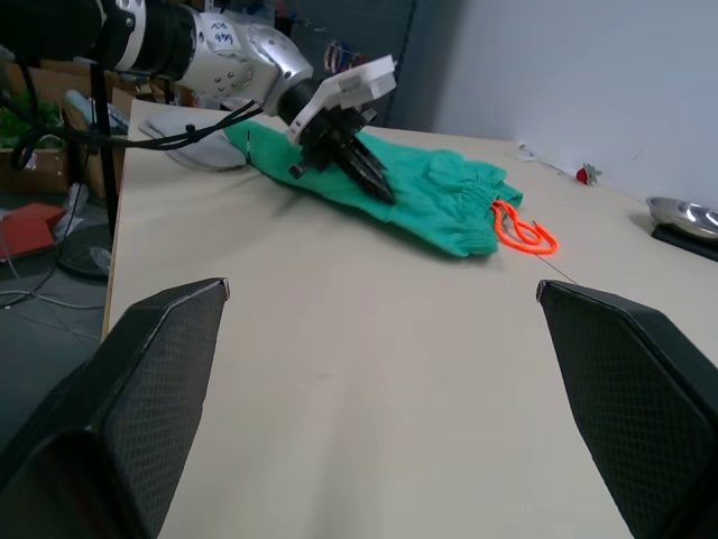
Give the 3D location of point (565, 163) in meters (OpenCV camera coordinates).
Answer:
(0.405, -0.201, 0.865)

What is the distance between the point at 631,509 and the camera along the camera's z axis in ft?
0.222

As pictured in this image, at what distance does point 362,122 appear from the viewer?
39.5 cm

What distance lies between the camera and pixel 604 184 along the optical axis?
80.4cm

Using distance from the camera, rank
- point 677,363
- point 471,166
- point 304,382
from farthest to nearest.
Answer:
point 471,166 > point 304,382 > point 677,363

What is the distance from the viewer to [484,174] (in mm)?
577

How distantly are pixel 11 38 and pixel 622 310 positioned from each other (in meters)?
0.377

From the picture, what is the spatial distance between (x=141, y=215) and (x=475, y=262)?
0.954 feet

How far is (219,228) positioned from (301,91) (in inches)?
5.79

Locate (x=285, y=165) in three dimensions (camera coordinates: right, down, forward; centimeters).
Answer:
(-8.2, -10.7, 47.4)

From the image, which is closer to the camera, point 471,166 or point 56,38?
point 56,38

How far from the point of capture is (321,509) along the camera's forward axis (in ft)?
0.565

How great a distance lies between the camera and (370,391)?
0.762 feet

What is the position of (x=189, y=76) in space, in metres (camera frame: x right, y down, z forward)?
(-0.146, -0.159, 0.369)

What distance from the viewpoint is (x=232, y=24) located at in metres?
0.380

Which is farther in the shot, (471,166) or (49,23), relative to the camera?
(471,166)

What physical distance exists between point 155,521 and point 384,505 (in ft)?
0.444

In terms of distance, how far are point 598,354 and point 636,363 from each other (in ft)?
0.033

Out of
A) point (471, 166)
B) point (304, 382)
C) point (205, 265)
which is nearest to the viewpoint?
point (304, 382)

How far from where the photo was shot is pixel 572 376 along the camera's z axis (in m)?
0.087

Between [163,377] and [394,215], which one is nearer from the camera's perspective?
[163,377]

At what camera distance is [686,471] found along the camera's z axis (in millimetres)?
58

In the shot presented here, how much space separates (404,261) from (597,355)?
295 millimetres
